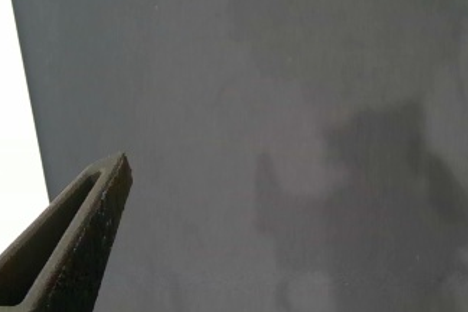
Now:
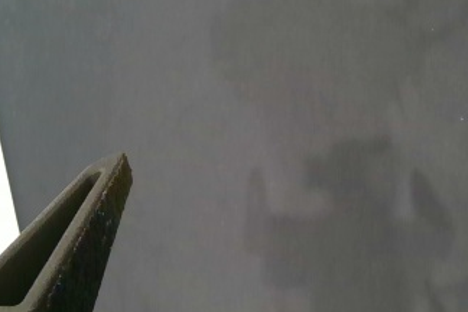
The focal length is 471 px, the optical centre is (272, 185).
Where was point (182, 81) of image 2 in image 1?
[224, 52]
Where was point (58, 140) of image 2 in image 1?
[91, 109]
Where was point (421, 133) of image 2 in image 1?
out of view
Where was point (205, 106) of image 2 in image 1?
[247, 80]
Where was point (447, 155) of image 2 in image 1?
out of view
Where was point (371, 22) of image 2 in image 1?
out of view
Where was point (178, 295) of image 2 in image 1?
[209, 276]
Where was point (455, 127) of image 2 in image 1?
out of view
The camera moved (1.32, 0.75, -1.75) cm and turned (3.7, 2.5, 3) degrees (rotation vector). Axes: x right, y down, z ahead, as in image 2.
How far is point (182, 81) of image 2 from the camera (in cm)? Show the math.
In image 1: (224, 52)
Lens distortion: small
Corrected for the turn = (224, 52) rotated by (-3.7, -2.5, -3) degrees = (198, 87)
Disparity in x = 198 − 182 = 16 px
Pixels from centre = 198 − 272 = -74 px
Depth = (focal length × move right − pixels from centre × move ahead) ÷ disparity = (471 × 1.32 − (-74) × (-1.75)) ÷ 16 = (621.72 − 129.5) ÷ 16 = 492.22 ÷ 16 = 30.8 cm
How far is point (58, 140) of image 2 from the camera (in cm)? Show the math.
In image 1: (91, 109)
Lens distortion: small
Corrected for the turn = (91, 109) rotated by (-3.7, -2.5, -3) degrees = (66, 149)
Disparity in y = 149 − 140 = 9 px, too small to triangulate
Depth ≈ 33.6 cm
